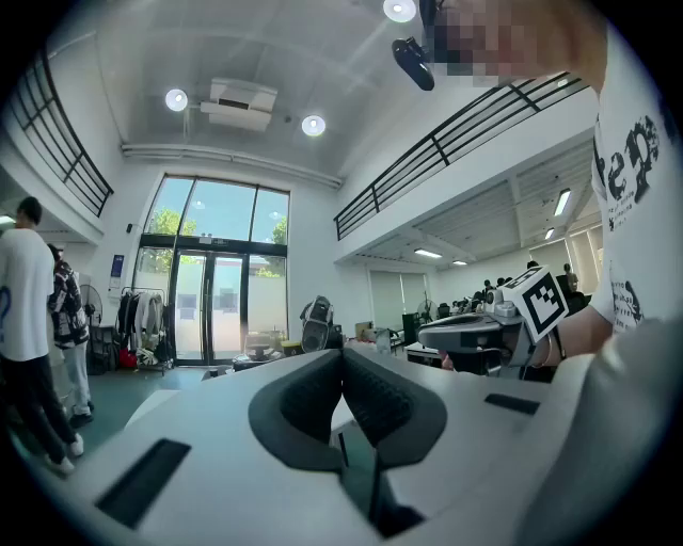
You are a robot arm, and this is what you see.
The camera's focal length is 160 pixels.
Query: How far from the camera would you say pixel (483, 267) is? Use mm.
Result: About 5485 millimetres
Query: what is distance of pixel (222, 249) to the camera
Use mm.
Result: About 3535 millimetres
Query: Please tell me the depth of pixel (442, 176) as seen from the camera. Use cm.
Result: About 221 centimetres
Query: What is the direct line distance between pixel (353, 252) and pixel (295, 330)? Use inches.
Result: About 101 inches
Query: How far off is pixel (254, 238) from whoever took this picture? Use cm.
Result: About 405 centimetres
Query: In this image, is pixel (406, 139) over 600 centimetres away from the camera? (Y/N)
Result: N
